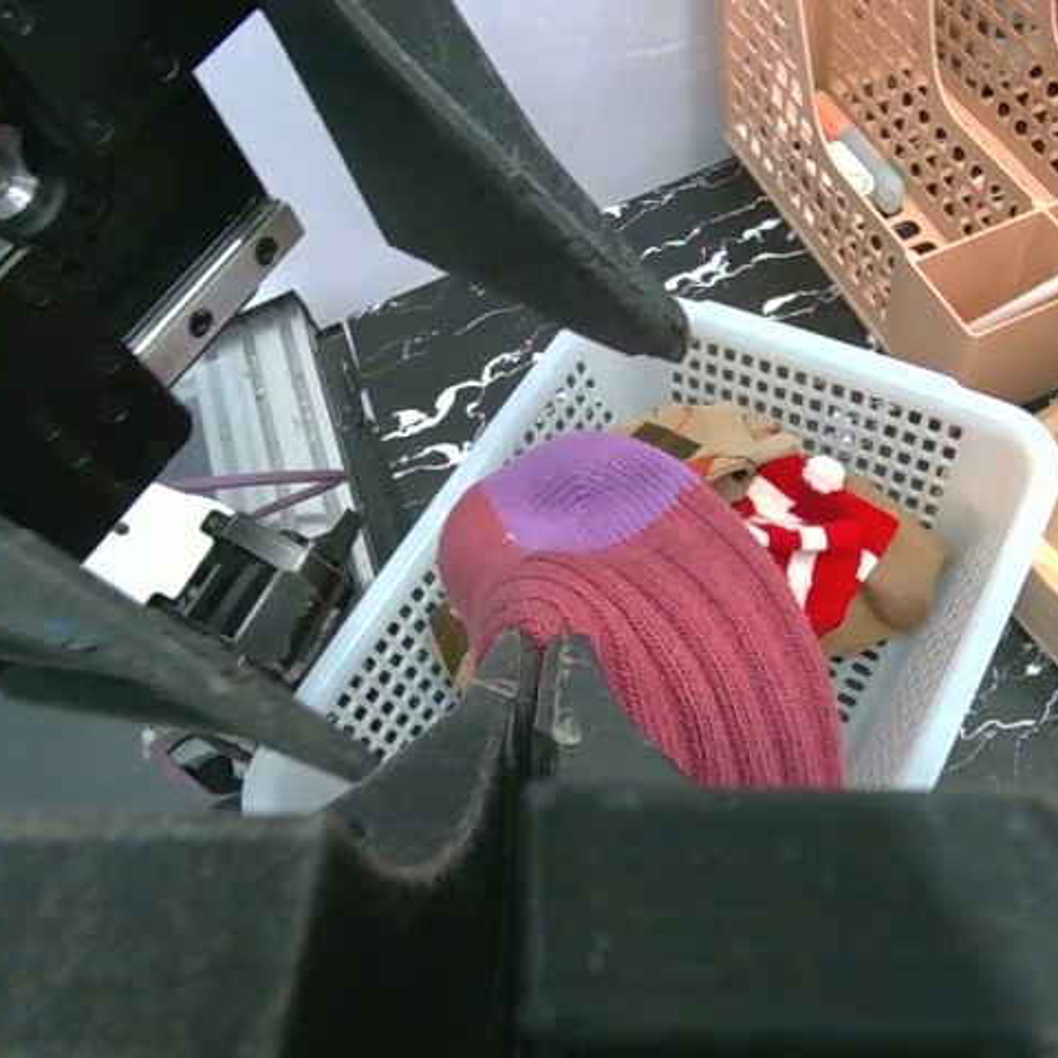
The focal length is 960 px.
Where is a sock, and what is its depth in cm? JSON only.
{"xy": [600, 549], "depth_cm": 17.9}
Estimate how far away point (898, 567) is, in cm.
49.1
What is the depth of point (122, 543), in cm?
43.0
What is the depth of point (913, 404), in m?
0.470
